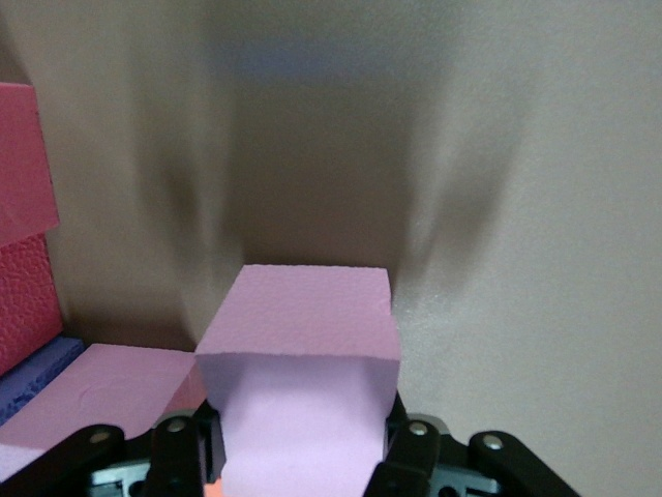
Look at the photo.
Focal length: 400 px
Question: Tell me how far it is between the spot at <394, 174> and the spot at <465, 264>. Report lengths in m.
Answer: 0.047 metres.

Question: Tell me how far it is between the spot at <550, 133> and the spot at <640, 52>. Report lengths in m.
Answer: 0.034 metres.

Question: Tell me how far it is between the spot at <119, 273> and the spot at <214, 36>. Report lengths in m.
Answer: 0.114 metres.

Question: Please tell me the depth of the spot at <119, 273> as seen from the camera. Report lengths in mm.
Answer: 188 millimetres.

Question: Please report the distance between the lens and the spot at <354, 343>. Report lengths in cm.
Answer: 11.6 centimetres.

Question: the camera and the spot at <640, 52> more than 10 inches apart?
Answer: No.

